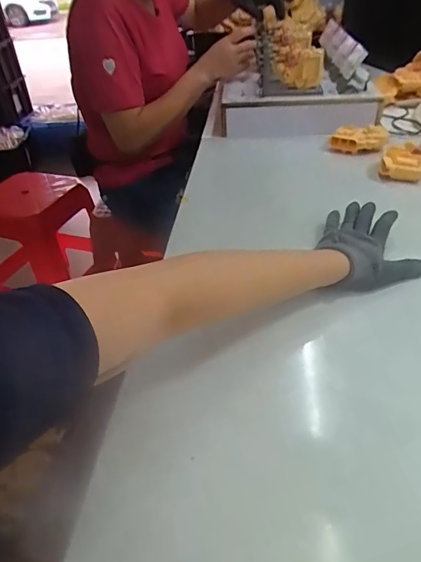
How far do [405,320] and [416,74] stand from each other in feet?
2.64

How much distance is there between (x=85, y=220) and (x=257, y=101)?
0.79 meters

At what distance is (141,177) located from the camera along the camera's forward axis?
1.06 metres

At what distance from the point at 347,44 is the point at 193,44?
0.65 m

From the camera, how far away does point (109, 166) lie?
1120mm

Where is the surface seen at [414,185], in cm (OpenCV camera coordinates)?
(33.3, -15.6, 66.6)

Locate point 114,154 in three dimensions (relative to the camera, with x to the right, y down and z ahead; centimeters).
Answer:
(-24.8, -32.5, 105.3)

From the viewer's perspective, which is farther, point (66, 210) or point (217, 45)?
point (66, 210)

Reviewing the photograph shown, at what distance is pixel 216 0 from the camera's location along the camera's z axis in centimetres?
108.7

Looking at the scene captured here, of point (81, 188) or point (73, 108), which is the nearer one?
point (81, 188)

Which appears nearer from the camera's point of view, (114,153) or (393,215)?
(393,215)

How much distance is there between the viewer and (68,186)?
1402 millimetres

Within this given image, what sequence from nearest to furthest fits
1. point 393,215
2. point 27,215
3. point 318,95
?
1. point 393,215
2. point 318,95
3. point 27,215

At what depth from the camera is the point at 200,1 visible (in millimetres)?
1079

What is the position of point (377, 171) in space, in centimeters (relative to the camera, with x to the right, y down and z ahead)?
(28.5, -18.8, 69.9)

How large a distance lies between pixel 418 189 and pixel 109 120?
653 mm

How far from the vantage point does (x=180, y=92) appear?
2.994 ft

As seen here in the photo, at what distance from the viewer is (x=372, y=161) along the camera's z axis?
726 millimetres

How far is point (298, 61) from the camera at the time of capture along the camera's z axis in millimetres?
810

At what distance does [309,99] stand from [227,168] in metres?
0.21

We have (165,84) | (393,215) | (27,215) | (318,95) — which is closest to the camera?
(393,215)

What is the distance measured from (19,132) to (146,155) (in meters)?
1.85

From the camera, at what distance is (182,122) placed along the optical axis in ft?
3.19
